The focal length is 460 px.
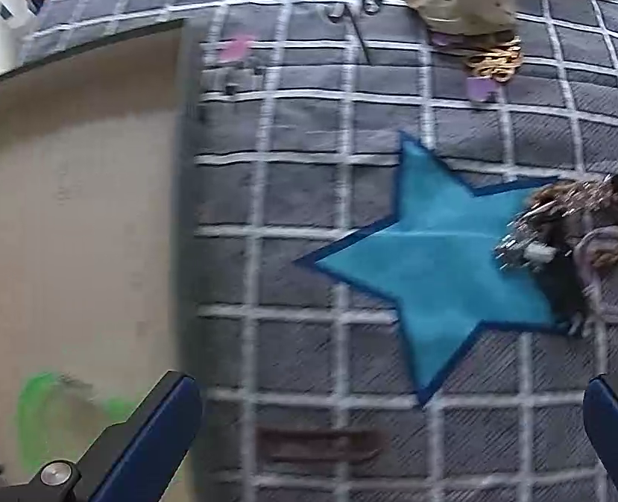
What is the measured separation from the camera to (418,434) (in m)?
0.19

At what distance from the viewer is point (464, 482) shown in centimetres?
18.4

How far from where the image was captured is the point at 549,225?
20.0 cm

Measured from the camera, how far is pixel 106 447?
0.264 feet

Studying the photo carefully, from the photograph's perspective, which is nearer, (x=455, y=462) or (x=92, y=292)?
(x=455, y=462)

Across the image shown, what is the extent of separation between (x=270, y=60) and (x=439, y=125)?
0.11 m

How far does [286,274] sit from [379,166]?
0.236ft

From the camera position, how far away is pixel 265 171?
234 mm

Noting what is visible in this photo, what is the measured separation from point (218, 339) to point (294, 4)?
0.21 metres

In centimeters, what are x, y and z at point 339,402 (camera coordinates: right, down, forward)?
(1.2, 6.9, 20.1)

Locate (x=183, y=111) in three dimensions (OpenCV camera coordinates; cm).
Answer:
(-6.3, -6.7, 21.3)

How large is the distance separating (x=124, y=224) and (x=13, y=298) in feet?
0.29

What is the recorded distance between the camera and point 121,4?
0.941ft

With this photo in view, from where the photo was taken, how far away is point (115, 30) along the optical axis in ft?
0.92

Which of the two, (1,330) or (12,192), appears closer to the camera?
(1,330)

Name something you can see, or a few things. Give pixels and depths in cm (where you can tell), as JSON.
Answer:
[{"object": "green bangle", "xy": [48, 409]}, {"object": "beige tray", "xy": [36, 256], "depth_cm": 23.5}, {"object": "brown hair clip", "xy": [320, 447], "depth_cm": 19.7}]

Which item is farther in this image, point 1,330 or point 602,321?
point 1,330

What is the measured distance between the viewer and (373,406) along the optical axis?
7.84 inches
